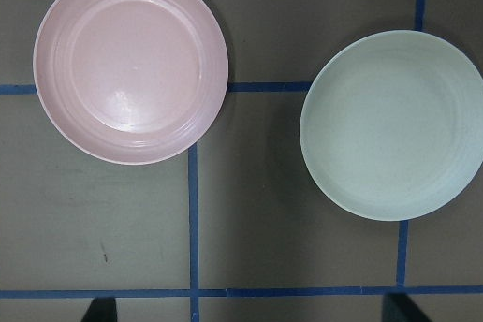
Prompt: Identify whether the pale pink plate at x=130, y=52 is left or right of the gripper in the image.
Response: left

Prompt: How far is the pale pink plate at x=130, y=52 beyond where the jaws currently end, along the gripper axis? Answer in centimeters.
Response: 32.2

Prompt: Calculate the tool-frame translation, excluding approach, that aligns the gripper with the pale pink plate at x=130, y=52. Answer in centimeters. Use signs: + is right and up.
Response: [-10.4, 12.5]

